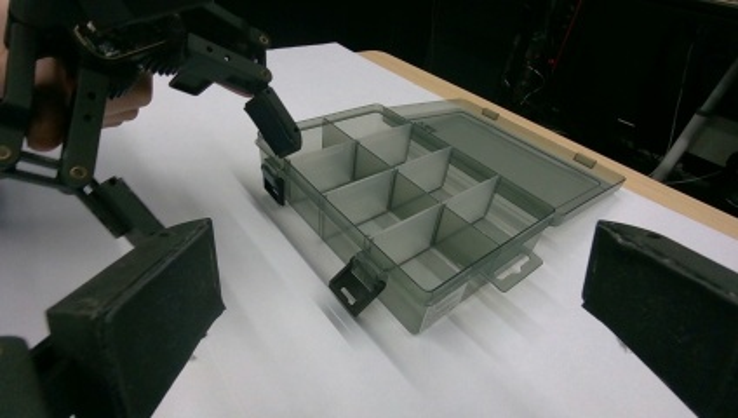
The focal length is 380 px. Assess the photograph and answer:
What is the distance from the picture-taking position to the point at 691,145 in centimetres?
130.4

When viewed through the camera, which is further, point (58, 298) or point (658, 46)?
point (658, 46)

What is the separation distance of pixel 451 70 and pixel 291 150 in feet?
5.12

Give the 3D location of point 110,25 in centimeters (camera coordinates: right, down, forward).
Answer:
(-9.7, -7.0, 14.2)

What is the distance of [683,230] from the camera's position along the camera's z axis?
1.036 feet

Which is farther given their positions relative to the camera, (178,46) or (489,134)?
(489,134)

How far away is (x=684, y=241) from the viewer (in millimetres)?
305

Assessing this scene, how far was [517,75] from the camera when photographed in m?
1.68

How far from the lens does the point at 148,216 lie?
16.6 centimetres

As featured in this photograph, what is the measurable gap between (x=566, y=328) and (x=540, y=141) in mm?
239

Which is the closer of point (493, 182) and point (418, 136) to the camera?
point (493, 182)

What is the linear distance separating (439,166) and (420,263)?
0.305 ft

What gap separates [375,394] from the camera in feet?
0.63

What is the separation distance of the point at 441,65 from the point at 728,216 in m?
1.41

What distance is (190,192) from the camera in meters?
0.30

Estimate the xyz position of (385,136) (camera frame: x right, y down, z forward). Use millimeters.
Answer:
(16, -63, 328)

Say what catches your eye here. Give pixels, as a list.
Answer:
- box (409,209)

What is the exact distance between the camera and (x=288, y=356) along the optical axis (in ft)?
0.67
